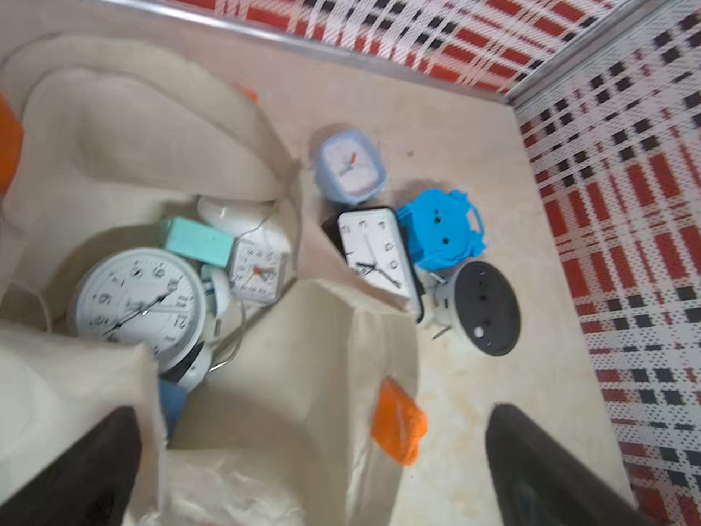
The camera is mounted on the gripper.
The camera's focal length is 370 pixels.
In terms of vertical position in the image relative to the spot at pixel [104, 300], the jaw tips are further down.
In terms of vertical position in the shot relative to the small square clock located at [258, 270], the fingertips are further down.
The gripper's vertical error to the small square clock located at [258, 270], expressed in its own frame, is 12.5 centimetres down.
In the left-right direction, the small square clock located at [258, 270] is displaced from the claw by 5.4 centimetres left.
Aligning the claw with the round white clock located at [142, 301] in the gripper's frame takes 14.9 centimetres left and 11.7 centimetres down.
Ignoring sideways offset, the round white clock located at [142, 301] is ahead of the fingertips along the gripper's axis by 19.4 centimetres.
